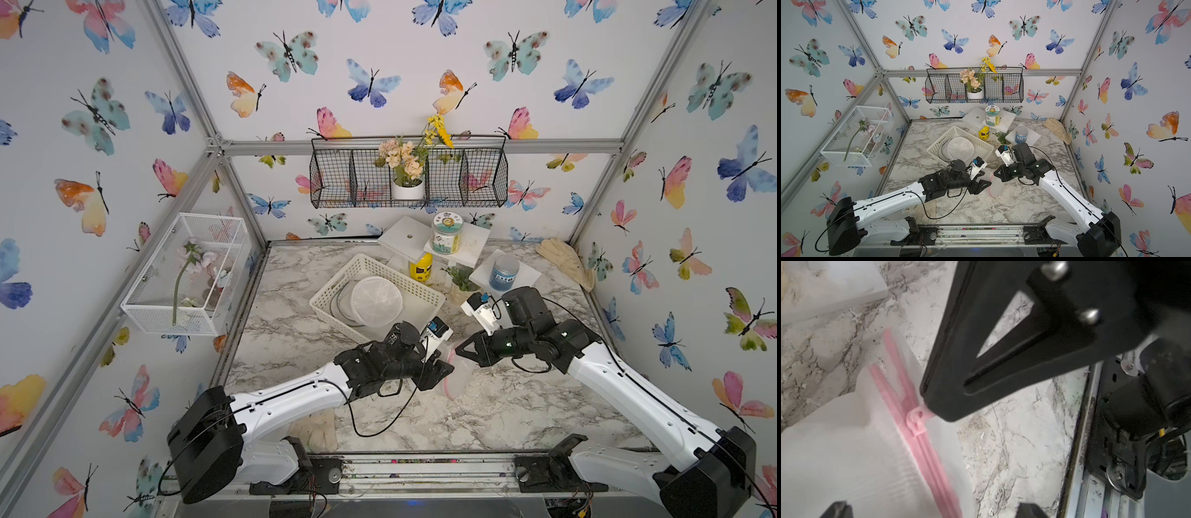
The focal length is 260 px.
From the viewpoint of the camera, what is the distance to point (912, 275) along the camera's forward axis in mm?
395

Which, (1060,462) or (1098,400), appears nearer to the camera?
(1060,462)

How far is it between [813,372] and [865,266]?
0.17m

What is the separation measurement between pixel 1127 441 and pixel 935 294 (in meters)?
0.32

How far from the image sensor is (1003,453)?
32.9 centimetres

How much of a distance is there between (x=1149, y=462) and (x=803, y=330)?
0.47m

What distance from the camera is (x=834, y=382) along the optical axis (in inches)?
10.99

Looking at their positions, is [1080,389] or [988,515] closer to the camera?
[988,515]

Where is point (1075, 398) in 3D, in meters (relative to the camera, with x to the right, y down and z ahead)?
(0.123, 0.011, 0.410)

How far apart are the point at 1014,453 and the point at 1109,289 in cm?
27.4

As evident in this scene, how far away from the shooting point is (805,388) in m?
0.26

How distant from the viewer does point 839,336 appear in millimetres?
304

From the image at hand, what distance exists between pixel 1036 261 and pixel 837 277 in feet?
1.17

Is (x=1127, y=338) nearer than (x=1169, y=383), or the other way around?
(x=1127, y=338)

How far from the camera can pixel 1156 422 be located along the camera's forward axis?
1.149 ft

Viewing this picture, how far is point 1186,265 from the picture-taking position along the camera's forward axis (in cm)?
7.0

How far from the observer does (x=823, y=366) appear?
11.05 inches

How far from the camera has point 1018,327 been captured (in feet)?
0.35

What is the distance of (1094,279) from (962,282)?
35 mm

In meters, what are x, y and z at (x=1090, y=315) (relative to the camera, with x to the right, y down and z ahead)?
(0.029, -0.020, 0.082)

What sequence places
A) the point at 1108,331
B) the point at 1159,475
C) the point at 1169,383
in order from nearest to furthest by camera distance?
the point at 1108,331, the point at 1169,383, the point at 1159,475

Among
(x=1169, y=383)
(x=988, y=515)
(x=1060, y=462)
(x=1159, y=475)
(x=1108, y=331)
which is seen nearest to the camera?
(x=1108, y=331)

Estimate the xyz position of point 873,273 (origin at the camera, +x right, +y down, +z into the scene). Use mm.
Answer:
(-164, -159, 347)
